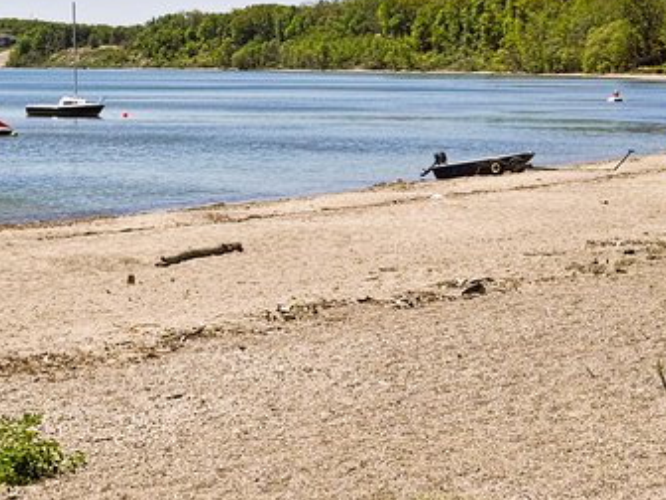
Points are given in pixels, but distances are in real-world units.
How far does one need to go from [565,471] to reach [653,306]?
6.75 meters

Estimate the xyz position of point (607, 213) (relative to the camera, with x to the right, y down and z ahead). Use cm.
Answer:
(542, -73, 2738)

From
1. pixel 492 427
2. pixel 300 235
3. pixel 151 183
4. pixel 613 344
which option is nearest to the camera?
pixel 492 427

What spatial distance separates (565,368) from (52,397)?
452 centimetres

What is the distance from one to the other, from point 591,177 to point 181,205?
1091 centimetres

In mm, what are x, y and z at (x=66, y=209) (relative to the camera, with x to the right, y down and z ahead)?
(-6895, -1050, 34504)

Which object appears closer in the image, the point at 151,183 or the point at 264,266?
the point at 264,266

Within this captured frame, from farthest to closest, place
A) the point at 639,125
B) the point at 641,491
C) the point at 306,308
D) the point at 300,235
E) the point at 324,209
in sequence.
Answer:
1. the point at 639,125
2. the point at 324,209
3. the point at 300,235
4. the point at 306,308
5. the point at 641,491

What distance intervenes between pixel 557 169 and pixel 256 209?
41.6ft

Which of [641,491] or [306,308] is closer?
[641,491]

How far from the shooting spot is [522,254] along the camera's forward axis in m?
21.3

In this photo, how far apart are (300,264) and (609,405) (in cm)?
1044

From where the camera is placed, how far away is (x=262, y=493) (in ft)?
28.5

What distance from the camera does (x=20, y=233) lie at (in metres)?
27.2

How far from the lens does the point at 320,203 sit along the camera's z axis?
32.8m

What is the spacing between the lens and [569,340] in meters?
13.5

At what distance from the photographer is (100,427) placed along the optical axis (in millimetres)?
10495

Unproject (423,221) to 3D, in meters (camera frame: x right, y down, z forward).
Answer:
(1.76, -0.57, 26.84)

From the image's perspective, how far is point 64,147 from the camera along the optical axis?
61.9m

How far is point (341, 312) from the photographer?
52.2ft

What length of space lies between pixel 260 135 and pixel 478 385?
5844cm

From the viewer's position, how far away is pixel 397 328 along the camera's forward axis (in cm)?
1461

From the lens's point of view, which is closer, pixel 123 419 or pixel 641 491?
pixel 641 491
